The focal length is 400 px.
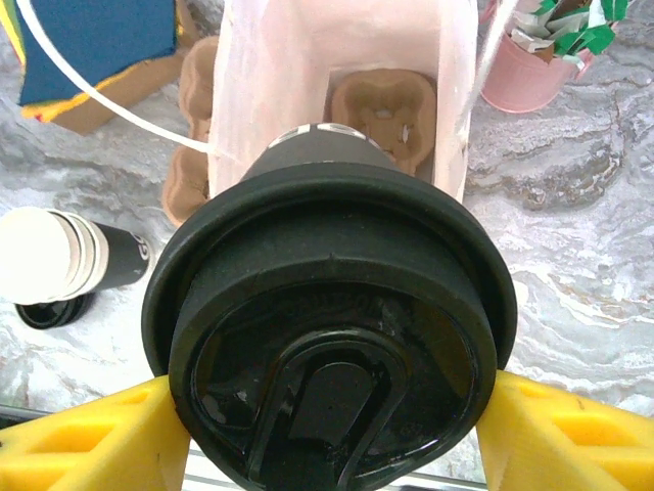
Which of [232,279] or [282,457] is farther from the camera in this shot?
[282,457]

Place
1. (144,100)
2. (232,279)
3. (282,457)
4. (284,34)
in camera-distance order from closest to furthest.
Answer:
(232,279) < (282,457) < (284,34) < (144,100)

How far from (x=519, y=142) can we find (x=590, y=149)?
6.9 centimetres

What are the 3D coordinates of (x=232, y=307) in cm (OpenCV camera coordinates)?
(-1.7, 1.1, 7.3)

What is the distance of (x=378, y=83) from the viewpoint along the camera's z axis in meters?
0.411

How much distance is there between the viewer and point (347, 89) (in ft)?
1.367

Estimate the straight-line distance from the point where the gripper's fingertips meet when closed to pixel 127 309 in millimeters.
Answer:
480

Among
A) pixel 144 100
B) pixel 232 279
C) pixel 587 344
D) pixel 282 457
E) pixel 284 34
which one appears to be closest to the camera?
pixel 232 279

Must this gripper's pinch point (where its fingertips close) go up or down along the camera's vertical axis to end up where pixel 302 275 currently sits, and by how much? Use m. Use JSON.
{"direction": "up", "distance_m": 0.030}

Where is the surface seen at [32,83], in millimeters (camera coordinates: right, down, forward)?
(-346, -190, 462)

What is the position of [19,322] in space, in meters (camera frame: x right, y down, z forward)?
(-0.412, 0.103, 0.528)

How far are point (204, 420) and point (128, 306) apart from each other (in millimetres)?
470

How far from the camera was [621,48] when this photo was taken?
16.08 inches

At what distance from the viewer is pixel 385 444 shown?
95mm

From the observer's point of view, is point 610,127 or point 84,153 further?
point 84,153

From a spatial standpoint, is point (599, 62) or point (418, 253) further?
point (599, 62)

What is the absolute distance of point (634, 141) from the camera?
1.316ft

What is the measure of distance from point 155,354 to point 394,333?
5.6 centimetres

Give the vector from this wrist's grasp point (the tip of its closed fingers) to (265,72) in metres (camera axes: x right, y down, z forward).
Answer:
(-0.043, -0.151, 0.170)

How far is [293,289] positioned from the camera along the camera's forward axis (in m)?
0.073

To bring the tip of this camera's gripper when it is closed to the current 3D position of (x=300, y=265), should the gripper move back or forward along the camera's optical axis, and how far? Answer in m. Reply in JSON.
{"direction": "back", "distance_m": 0.025}

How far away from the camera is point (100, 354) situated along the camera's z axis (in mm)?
502

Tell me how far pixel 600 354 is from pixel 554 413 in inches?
16.02

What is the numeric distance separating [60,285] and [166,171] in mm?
198

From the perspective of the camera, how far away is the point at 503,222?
42.0cm

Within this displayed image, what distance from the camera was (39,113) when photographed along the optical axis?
454 millimetres
